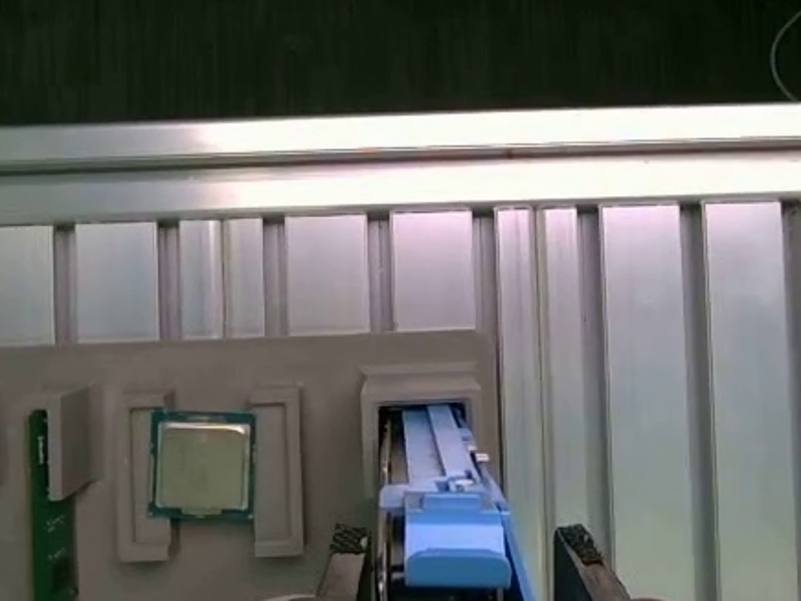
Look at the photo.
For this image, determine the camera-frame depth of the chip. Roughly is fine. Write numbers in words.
twenty-five centimetres
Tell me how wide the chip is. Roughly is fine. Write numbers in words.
four centimetres
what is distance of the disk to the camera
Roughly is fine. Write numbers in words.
eleven centimetres
